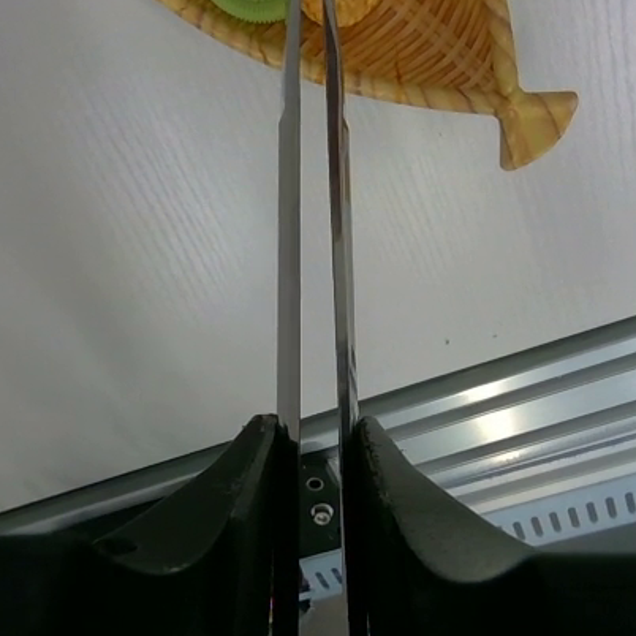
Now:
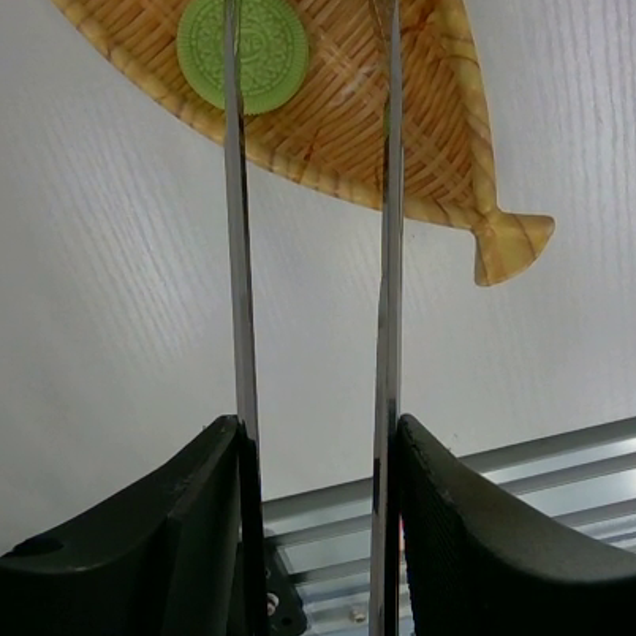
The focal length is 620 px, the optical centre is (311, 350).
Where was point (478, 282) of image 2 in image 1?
[504, 166]
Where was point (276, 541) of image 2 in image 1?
[325, 455]
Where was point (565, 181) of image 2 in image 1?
[590, 61]
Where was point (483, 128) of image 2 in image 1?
[500, 7]
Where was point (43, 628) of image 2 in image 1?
on the gripper
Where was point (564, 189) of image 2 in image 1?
[589, 70]
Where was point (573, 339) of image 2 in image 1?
[607, 227]
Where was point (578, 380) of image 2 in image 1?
[614, 269]
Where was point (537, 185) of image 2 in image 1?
[561, 69]
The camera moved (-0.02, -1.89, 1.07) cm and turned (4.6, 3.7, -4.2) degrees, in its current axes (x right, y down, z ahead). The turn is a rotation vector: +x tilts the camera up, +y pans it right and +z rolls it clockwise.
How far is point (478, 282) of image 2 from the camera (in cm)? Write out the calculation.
In image 1: (504, 166)
Lens distortion: small
Without the rotation = (504, 166) rotated by (-4.6, -3.7, 4.2) degrees = (468, 234)
Shift in y = 234 - 282 = -48 px
Pixels from centre = 234 - 350 = -116 px
Depth = (focal length * move down - pixels from centre * move ahead) / shift = (620 * (-1.89) - (-116) * 1.07) / (-48) = (-1171.8 - (-124.12)) / (-48) = -1047.68 / (-48) = 21.8 cm
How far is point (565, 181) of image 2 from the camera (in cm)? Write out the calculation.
In image 1: (590, 61)
Lens distortion: small
Without the rotation = (590, 61) rotated by (-4.6, -3.7, 4.2) degrees = (553, 144)
Shift in y = 144 - 181 = -37 px
Pixels from centre = 144 - 350 = -206 px
Depth = (focal length * move down - pixels from centre * move ahead) / shift = (620 * (-1.89) - (-206) * 1.07) / (-37) = (-1171.8 - (-220.42)) / (-37) = -951.38 / (-37) = 25.7 cm
